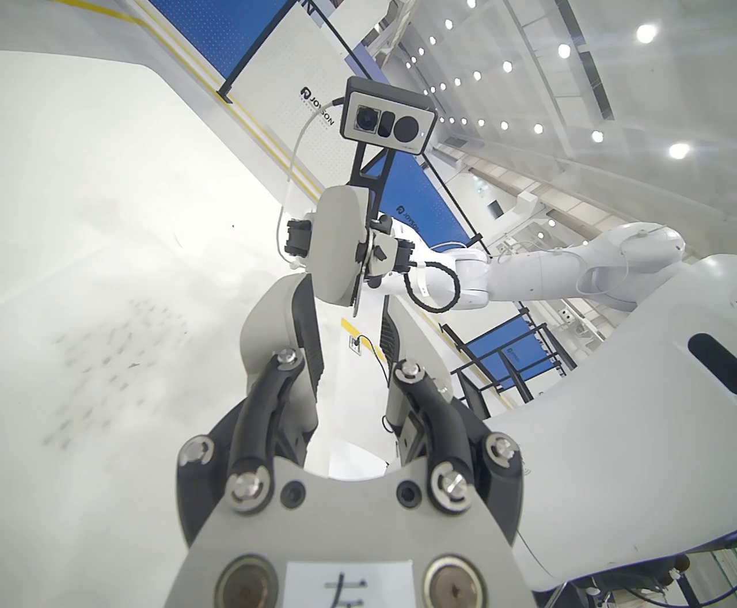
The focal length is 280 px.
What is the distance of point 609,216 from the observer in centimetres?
452.0

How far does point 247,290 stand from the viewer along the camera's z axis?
39.3cm

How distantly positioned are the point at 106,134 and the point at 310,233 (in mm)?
377

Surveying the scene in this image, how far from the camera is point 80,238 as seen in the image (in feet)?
0.787

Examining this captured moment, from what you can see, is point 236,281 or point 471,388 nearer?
point 236,281

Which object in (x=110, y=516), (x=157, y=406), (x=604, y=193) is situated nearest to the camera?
(x=110, y=516)

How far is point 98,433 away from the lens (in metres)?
0.180

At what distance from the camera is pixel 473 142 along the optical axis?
6.118 metres

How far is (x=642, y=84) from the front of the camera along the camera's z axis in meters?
3.157

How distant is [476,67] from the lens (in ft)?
16.753

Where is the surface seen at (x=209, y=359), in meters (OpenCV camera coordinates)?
(-0.157, 0.056, 0.284)

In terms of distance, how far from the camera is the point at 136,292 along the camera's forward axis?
257 millimetres

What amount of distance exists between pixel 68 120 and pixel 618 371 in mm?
716

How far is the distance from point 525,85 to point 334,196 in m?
6.592

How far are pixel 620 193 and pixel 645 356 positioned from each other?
597.4 centimetres

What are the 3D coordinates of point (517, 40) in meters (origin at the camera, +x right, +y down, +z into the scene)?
(2.601, -4.344, 4.133)

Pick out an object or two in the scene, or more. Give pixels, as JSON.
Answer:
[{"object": "thin flat strip", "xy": [363, 278]}]

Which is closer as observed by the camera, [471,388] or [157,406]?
[157,406]
